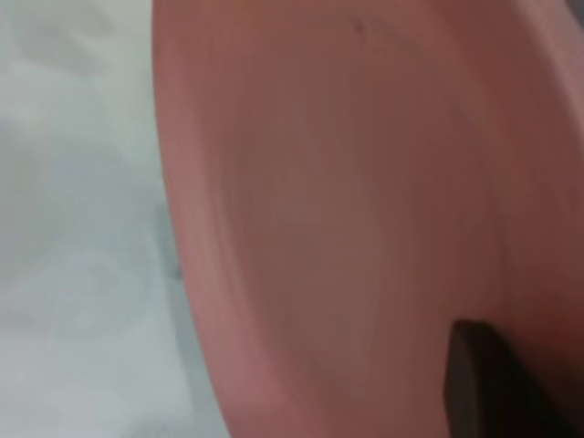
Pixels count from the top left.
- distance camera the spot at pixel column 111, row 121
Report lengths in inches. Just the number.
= 15.7
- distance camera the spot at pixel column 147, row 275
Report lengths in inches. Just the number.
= 14.5
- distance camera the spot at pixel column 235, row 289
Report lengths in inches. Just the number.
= 10.7
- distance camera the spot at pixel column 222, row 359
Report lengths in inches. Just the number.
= 10.8
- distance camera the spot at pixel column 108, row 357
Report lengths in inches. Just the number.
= 13.6
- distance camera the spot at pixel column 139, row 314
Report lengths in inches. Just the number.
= 14.1
